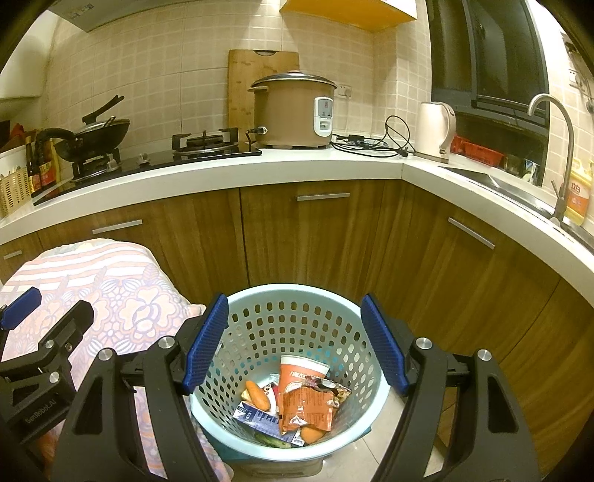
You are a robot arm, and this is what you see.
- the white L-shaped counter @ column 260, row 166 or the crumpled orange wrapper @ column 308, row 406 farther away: The white L-shaped counter
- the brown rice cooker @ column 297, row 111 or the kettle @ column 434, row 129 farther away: The kettle
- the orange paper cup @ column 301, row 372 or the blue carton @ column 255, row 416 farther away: The orange paper cup
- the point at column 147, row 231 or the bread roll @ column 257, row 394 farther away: The point at column 147, row 231
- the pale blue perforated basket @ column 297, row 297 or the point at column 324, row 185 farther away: The point at column 324, row 185
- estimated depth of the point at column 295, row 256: 0.616m
